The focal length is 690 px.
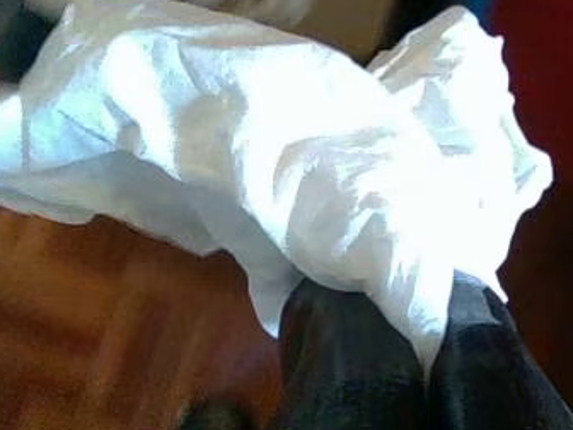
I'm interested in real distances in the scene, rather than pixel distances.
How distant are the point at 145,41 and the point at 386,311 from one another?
5.2cm

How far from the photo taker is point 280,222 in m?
0.082

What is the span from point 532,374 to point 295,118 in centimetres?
4.2

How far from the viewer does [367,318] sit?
6.9 centimetres

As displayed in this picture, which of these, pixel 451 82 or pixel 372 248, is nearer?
pixel 372 248

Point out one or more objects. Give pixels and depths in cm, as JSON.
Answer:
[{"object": "crumpled white tissue", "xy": [253, 152], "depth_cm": 8.5}]

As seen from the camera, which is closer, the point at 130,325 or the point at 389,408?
the point at 389,408

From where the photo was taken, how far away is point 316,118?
0.284ft

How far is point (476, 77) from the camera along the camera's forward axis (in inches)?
4.41

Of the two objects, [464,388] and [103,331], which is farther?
[103,331]

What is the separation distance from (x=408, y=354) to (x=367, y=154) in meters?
0.027

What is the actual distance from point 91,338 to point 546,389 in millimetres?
675

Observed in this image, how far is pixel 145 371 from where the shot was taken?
0.684 meters

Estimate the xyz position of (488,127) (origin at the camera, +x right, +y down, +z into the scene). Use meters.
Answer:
(0.033, -0.014, 0.109)

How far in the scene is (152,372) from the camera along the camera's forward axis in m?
0.683

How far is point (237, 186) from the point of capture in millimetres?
85

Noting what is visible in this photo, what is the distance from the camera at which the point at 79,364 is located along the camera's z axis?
2.275ft

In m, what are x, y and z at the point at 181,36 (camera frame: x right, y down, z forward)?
(-0.014, -0.024, 0.096)
